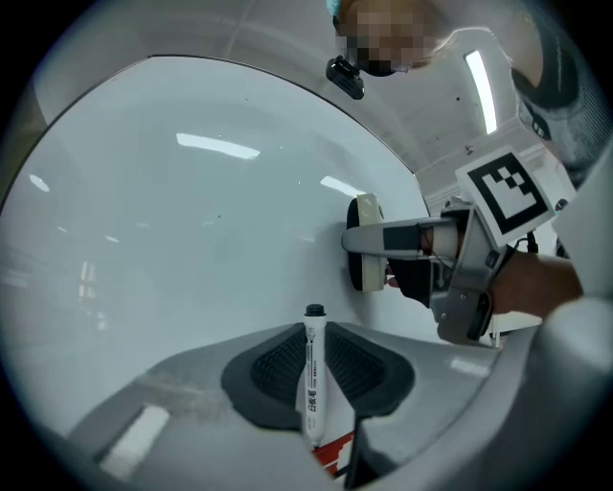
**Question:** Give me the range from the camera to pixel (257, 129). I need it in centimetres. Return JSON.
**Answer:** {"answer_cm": 16}

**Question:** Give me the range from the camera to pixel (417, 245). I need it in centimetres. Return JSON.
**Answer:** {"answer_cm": 11}

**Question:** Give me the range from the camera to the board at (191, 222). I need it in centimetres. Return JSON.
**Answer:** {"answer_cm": 10}

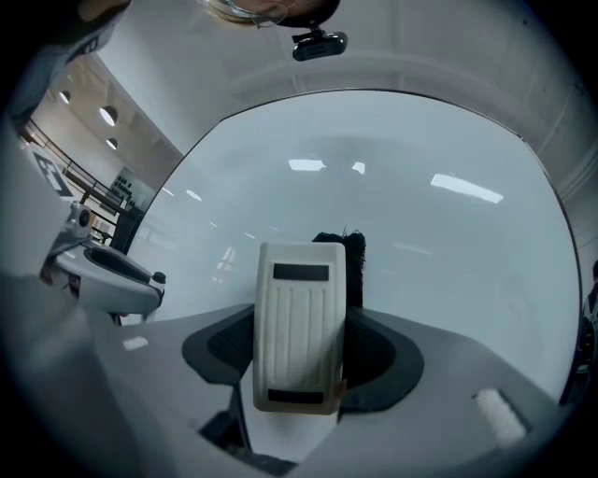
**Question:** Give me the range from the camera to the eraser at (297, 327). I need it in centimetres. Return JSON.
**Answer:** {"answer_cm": 7}

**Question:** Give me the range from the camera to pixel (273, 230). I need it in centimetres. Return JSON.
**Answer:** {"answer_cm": 16}

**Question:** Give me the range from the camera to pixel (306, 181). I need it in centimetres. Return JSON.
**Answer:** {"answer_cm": 17}

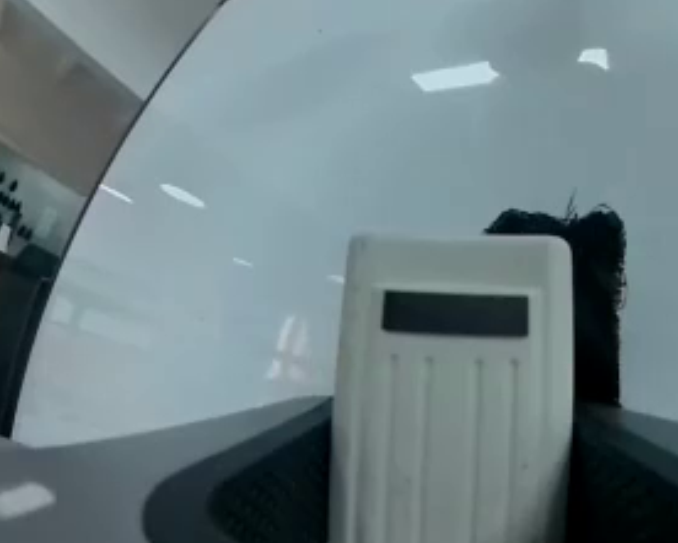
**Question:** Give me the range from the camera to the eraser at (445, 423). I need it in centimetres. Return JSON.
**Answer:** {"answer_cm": 8}

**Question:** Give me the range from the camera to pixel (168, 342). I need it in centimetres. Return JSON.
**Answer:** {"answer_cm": 25}

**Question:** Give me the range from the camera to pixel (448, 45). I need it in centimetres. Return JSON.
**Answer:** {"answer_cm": 18}

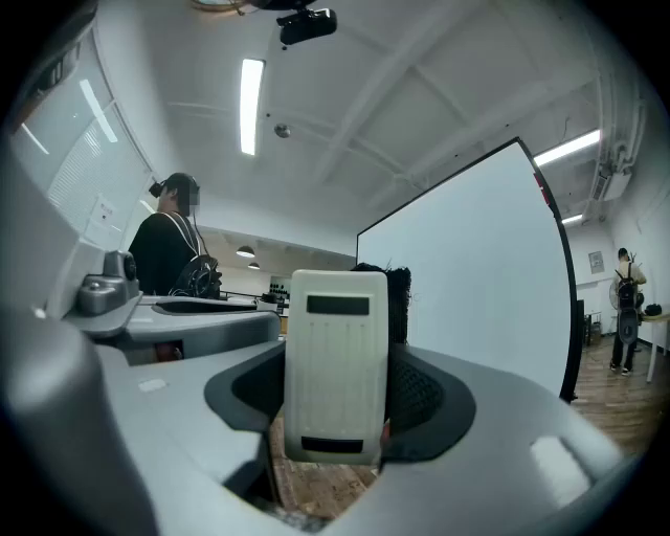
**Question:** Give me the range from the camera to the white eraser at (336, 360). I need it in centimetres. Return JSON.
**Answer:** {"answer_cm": 8}

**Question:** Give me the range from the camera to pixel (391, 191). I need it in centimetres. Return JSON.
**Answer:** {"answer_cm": 324}

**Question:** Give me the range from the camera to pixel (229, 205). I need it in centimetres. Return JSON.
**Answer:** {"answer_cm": 289}

